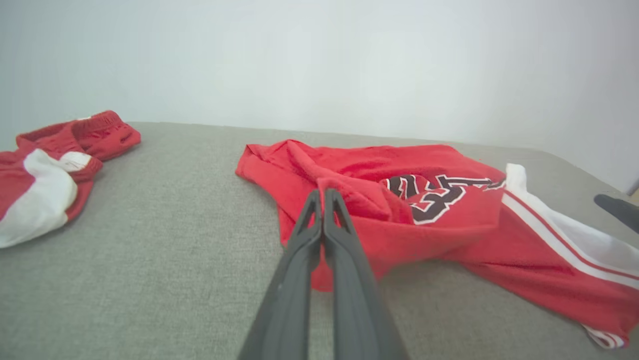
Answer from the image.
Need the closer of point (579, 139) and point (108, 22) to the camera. point (108, 22)
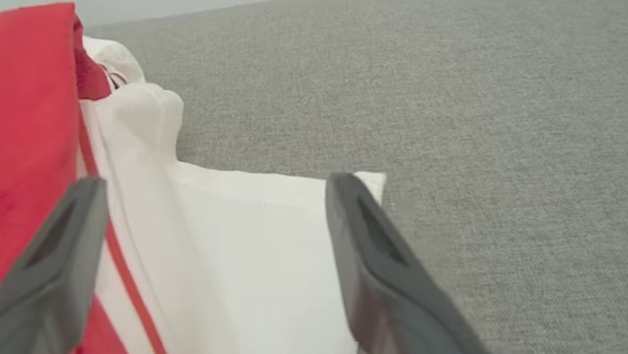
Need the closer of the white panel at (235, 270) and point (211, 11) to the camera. the white panel at (235, 270)
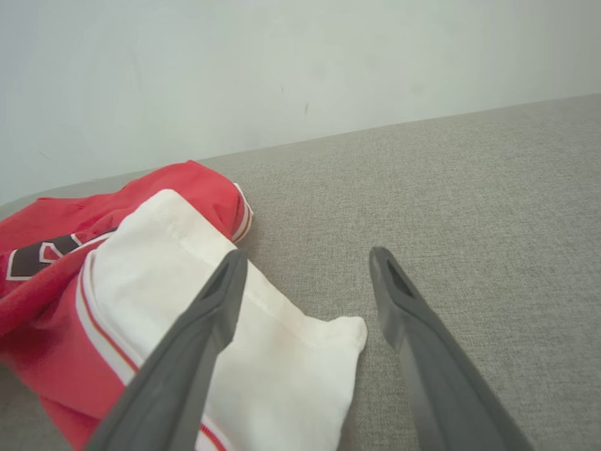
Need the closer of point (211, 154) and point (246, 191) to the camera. point (246, 191)
